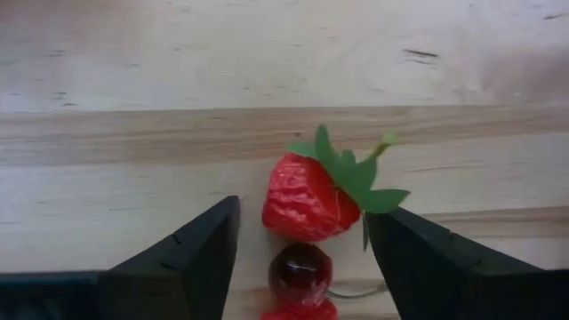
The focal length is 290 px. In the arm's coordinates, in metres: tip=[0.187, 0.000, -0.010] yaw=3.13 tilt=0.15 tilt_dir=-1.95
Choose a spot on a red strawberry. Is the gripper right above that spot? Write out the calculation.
Red strawberry: pixel (309, 197)
Where the gripper would land: (311, 209)
Offset right in the image ≈ -0.003 m
Offset up in the image ≈ 0.012 m
Image right, in the arm's axes = (cos(yaw), sin(yaw)) = (cos(3.13), sin(3.13)) = (-1.000, 0.012)
Image up, in the arm's axes = (-sin(yaw), cos(yaw)) = (-0.012, -1.000)
Move = offset right × image right + offset up × image up = -0.003 × (-1.000, 0.012) + 0.012 × (-0.012, -1.000) = (0.003, -0.012) m
Goal = tip + move = (0.187, 0.000) + (0.003, -0.012) = (0.190, -0.012) m
Length of the move = √(0.003² + (-0.012)²) = 0.012 m
Lined up (within 0.02 m)? 0.012 < 0.02, so yes
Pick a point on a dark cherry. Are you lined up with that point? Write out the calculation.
Dark cherry: pixel (300, 268)
Where the gripper would land: (311, 209)
Offset right in the image ≈ -0.005 m
Offset up in the image ≈ -0.017 m
Image right, in the arm's axes = (cos(yaw), sin(yaw)) = (cos(3.13), sin(3.13)) = (-1.000, 0.012)
Image up, in the arm's axes = (-sin(yaw), cos(yaw)) = (-0.012, -1.000)
Move = offset right × image right + offset up × image up = -0.005 × (-1.000, 0.012) + (-0.017) × (-0.012, -1.000) = (0.005, 0.017) m
Goal = tip + move = (0.187, 0.000) + (0.005, 0.017) = (0.192, 0.017) m
Length of the move = √(0.005² + 0.017²) = 0.018 m
Lined up (within 0.02 m)? 0.018 < 0.02, so yes
